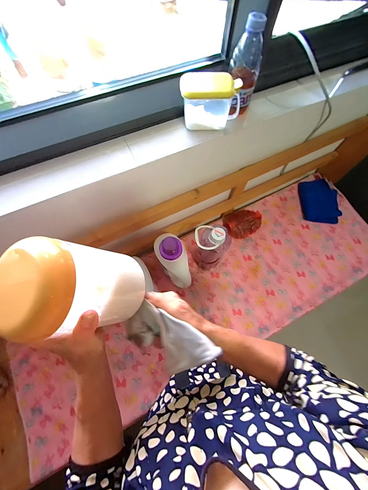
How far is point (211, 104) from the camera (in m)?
0.41
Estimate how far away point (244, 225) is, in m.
0.80
